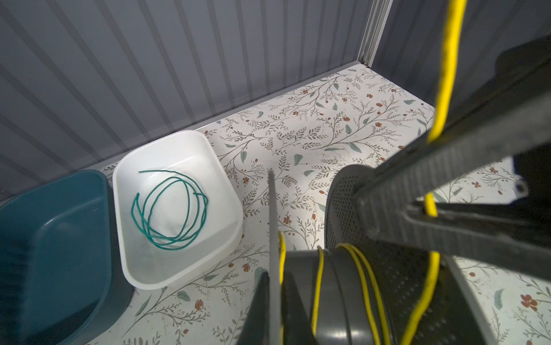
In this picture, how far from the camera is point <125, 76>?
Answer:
Roughly 37.7 centimetres.
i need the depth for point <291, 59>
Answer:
Roughly 54.2 centimetres.
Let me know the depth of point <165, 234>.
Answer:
Roughly 32.7 centimetres.
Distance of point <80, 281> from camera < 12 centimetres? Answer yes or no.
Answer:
No.
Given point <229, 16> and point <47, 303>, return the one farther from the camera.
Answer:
Point <229, 16>.
